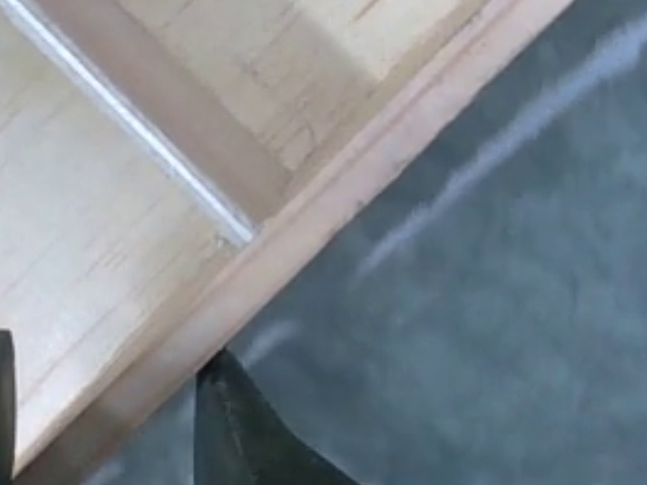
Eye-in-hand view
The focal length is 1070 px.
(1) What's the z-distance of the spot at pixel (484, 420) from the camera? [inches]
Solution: 7.2 inches.
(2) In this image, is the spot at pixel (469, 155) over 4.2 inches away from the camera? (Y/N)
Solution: Y.
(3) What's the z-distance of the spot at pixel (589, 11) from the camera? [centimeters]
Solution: 17.1 centimeters.
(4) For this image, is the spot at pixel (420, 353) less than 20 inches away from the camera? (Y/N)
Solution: Y.
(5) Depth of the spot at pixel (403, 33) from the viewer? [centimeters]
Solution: 16.6 centimeters.
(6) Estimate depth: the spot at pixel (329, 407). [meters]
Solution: 0.184 meters.
